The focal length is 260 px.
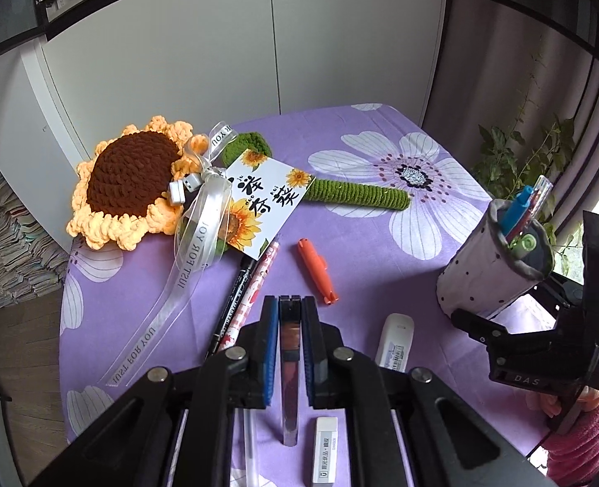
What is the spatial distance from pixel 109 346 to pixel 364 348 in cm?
23.7

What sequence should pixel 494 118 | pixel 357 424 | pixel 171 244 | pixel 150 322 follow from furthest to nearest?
pixel 494 118 > pixel 171 244 > pixel 150 322 > pixel 357 424

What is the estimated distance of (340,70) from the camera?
1.821 feet

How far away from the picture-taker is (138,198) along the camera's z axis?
22.7 cm

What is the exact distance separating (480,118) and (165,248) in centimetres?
89.7

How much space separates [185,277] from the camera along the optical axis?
0.210 meters

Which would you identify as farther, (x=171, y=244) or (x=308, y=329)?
(x=171, y=244)

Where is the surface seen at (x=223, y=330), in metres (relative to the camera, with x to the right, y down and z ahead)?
(-0.061, 0.071, 0.193)

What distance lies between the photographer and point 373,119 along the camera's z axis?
396 millimetres

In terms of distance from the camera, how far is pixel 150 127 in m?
0.294

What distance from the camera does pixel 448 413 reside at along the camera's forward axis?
0.157 feet

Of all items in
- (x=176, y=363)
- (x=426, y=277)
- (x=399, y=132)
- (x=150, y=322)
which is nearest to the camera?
(x=176, y=363)

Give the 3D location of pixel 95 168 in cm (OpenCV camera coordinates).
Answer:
(-24.0, -8.9, 21.9)

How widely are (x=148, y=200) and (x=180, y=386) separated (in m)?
0.233

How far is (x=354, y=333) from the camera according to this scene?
197mm

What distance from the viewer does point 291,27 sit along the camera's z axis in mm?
422

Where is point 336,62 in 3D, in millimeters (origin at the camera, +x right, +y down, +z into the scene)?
(98, -466, 532)

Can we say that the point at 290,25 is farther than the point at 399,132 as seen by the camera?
Yes

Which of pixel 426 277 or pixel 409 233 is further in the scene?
pixel 409 233

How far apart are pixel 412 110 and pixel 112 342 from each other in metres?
0.975

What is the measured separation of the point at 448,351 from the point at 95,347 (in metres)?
0.336

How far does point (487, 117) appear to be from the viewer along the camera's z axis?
56.0 cm

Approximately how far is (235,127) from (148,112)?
0.934 ft
